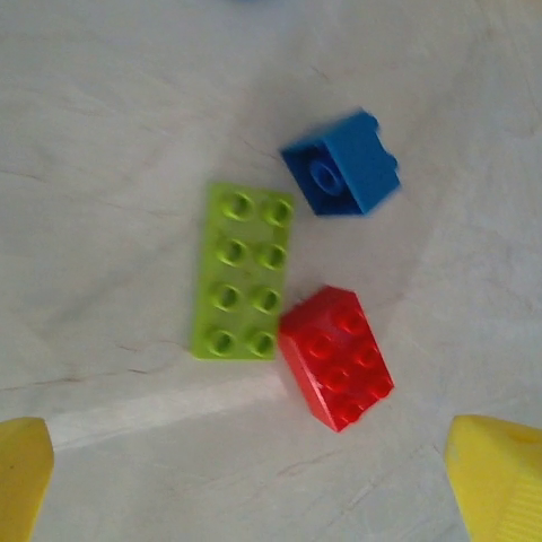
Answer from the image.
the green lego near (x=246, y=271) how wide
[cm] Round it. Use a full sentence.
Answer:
The green lego near (x=246, y=271) measures 3 centimetres across.
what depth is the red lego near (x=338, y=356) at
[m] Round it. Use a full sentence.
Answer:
The estimated depth of the red lego near (x=338, y=356) from the camera is 0.17 metres.
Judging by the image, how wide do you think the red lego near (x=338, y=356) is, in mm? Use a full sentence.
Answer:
The span of the red lego near (x=338, y=356) from edge to edge is 35 millimetres.
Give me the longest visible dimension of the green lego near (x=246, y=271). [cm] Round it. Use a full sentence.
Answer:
The estimated length of the green lego near (x=246, y=271) is 6 centimetres.
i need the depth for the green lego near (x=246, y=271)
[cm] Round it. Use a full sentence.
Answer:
The green lego near (x=246, y=271) has a depth from the camera of 16 centimetres.
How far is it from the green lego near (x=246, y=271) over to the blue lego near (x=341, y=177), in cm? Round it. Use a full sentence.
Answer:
The straight-line distance between the green lego near (x=246, y=271) and the blue lego near (x=341, y=177) is 5 centimetres.
